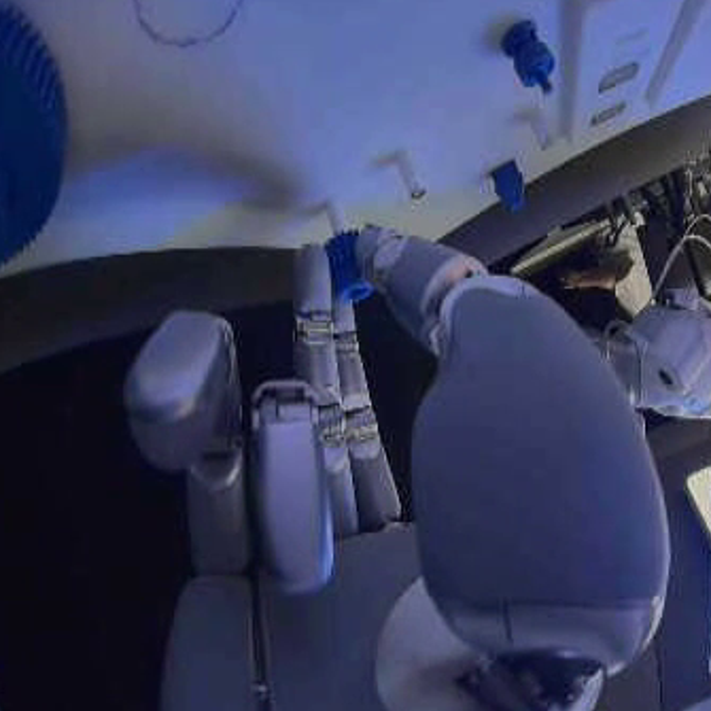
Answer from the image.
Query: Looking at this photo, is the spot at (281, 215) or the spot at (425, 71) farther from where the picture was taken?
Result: spot at (281, 215)
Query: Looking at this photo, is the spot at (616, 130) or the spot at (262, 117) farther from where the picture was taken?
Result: spot at (616, 130)
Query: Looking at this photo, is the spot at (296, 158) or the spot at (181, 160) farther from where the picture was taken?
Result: spot at (296, 158)
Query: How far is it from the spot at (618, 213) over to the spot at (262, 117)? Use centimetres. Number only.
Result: 153.3
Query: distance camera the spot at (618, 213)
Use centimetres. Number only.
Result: 88.1
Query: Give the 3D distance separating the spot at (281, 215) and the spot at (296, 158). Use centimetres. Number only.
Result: 3.4
